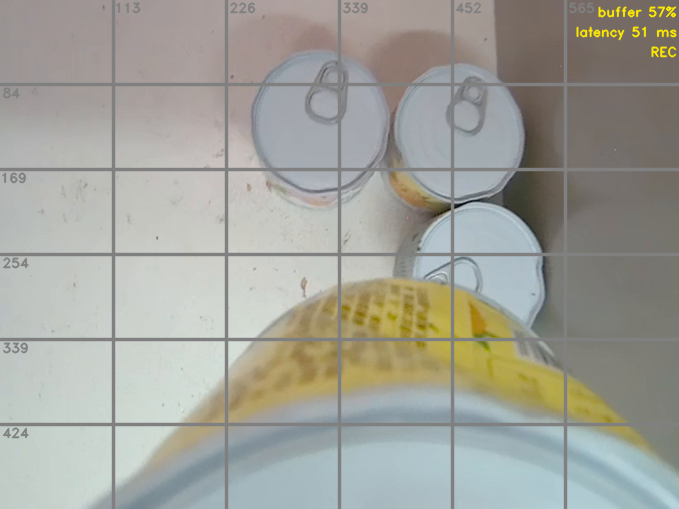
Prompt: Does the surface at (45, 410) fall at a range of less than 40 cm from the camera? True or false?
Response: true

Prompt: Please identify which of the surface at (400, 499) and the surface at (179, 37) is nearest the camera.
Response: surface at (400, 499)

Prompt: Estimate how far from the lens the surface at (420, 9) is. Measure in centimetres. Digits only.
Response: 36.7

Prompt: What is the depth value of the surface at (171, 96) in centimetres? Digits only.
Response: 35.2

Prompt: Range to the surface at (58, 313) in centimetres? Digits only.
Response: 34.0

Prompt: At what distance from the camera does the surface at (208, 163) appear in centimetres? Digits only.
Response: 35.1

